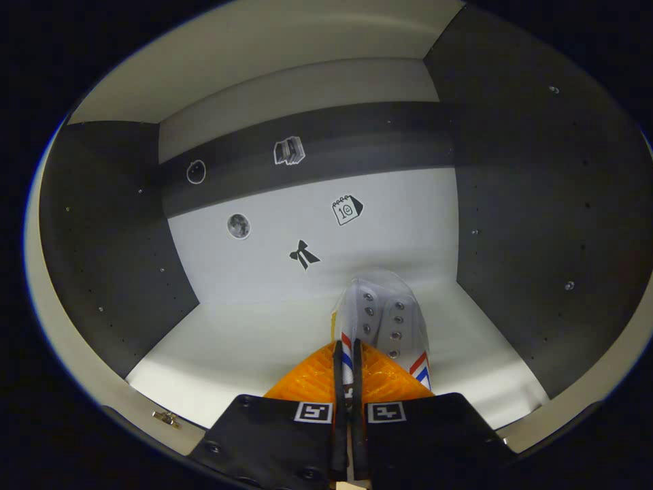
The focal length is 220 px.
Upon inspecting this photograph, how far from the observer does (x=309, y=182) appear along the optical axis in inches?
11.08

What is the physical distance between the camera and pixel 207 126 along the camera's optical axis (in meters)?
0.260

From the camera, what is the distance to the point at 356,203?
286 mm

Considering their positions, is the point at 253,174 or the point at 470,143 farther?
the point at 253,174

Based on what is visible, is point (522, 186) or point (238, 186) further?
point (238, 186)

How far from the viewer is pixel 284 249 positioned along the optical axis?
12.61 inches

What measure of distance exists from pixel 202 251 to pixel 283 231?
0.537 ft

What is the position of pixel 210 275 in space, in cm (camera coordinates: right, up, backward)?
(-21.4, -6.2, -35.5)

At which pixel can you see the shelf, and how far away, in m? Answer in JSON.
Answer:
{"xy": [237, 340], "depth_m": 0.267}

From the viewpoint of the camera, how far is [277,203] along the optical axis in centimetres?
29.6

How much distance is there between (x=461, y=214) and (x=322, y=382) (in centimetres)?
29.3

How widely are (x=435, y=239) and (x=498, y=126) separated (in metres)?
0.204

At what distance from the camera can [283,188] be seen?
0.944 feet

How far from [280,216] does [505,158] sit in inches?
11.29

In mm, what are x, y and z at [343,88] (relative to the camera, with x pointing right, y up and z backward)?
(16, 243, -225)

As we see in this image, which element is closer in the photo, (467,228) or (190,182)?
(467,228)

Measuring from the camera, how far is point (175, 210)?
0.317 m

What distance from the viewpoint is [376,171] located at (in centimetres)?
26.7
